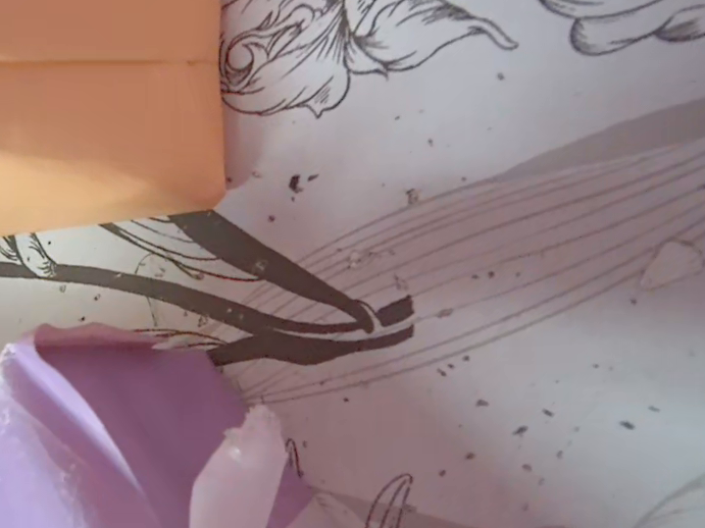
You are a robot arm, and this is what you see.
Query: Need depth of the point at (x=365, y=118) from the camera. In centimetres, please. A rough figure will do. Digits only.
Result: 18
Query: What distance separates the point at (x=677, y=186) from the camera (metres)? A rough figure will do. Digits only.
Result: 0.16
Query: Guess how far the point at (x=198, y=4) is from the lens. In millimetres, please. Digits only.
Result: 182
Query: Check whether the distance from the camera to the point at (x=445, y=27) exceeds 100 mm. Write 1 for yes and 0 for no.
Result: 1
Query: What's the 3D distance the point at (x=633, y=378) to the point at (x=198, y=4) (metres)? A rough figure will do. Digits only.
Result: 0.13
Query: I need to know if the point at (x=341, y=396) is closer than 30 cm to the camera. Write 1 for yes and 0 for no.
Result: 1
